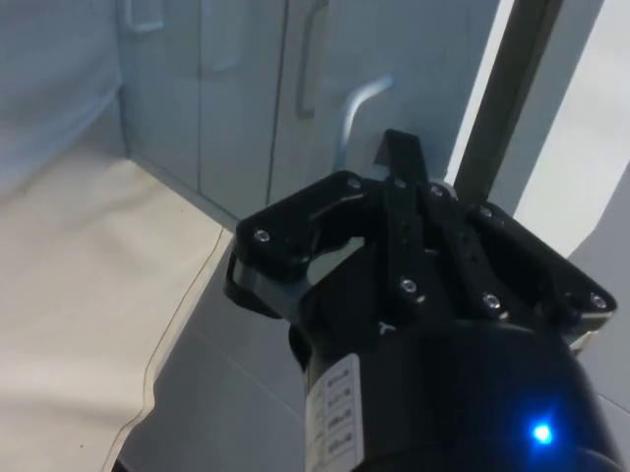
<question>depth from camera for point x=31, y=374</question>
<answer>58.5 centimeters</answer>
<question>What's the z-distance of point x=503, y=107 from the camera?</question>
<answer>28.1 centimeters</answer>
<question>Answer this for the image: point x=34, y=72 closer to the camera than point x=51, y=344? Answer yes or no.</question>
<answer>Yes</answer>
<question>Who's closer to the camera, point x=132, y=409 or point x=89, y=40?</question>
<answer>Point x=89, y=40</answer>
